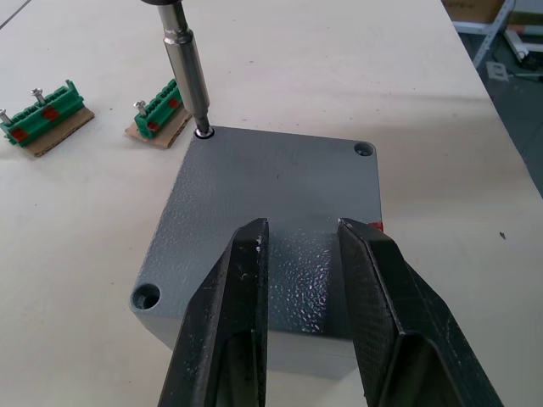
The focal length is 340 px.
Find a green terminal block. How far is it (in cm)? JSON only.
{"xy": [29, 125], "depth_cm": 18.8}
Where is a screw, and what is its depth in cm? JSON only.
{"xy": [36, 92], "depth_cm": 18.7}
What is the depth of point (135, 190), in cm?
18.3
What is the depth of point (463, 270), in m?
0.163
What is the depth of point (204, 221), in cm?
10.6
